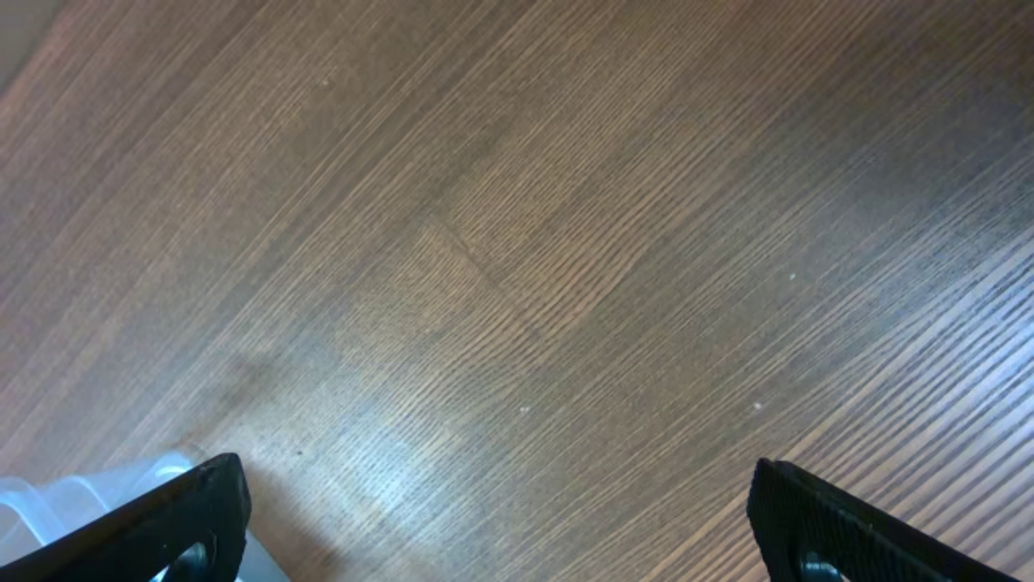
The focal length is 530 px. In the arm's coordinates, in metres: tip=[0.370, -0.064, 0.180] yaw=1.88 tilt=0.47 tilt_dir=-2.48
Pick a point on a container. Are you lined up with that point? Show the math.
Container: at (67, 501)
Going straight down, the gripper lands at: (574, 358)
Error right in the picture ≈ -0.236 m
Error up in the picture ≈ -0.066 m
Picture right, in the arm's axes = (cos(yaw), sin(yaw)) = (cos(1.88), sin(1.88)) = (-0.304, 0.953)
Picture up, in the arm's axes = (-sin(yaw), cos(yaw)) = (-0.953, -0.304)
Move = error right × picture right + error up × picture up = -0.236 × (-0.304, 0.953) + (-0.066) × (-0.953, -0.304) = (0.135, -0.205) m
New position = tip + move = (0.370, -0.064) + (0.135, -0.205) = (0.505, -0.269) m
Length of the move = √(0.135² + (-0.205)²) = 0.245 m
Lined up (within 0.02 m)? 0.245 ≥ 0.02, so no
